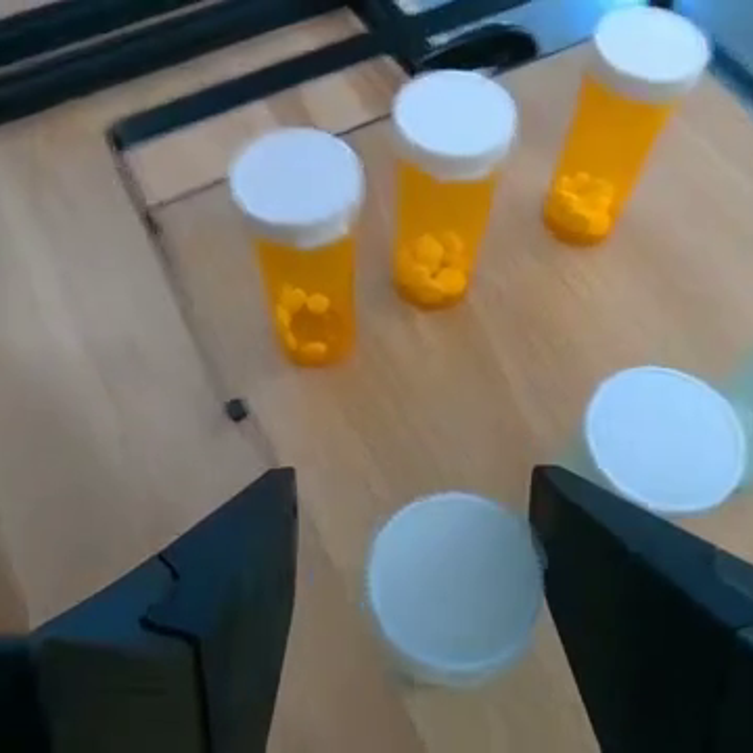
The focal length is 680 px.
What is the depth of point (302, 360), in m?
0.18
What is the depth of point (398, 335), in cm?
19.0
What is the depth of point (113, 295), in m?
0.37
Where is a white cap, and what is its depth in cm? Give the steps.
Location: (298, 185)
Opposite edges: (233, 164), (358, 206)
Size in the image = √((358 − 233)² + (206 − 164)²) = 132 px
Physical size ≈ 2.7 cm
Depth = focal length × physical size / size in the image = 680 × 2.7 / 132 = 13.9 cm
